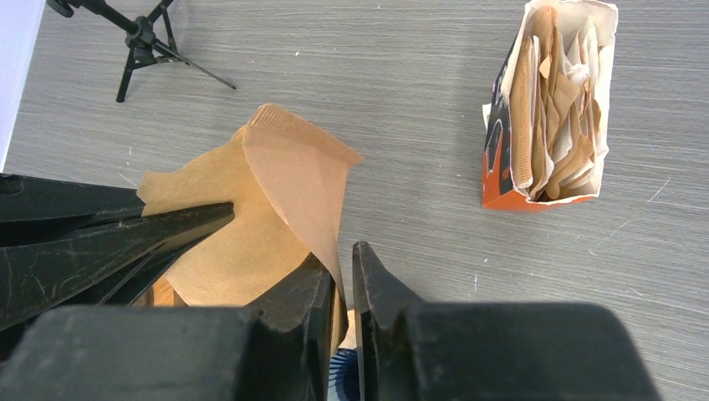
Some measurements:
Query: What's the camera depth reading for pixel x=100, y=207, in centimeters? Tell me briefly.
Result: The camera is 11.6 centimeters from pixel x=100, y=207.
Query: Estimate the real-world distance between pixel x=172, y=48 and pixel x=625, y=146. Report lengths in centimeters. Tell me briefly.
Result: It's about 54.7 centimeters.
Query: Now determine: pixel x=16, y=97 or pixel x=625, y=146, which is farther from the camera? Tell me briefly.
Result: Pixel x=16, y=97 sits farther back.
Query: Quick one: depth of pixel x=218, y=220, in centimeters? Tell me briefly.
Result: Its depth is about 15.6 centimeters.
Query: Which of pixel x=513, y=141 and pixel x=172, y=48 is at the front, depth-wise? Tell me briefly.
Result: Pixel x=513, y=141 sits closer.
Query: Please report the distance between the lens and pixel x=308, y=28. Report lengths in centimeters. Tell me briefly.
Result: 44.7 centimeters or so.
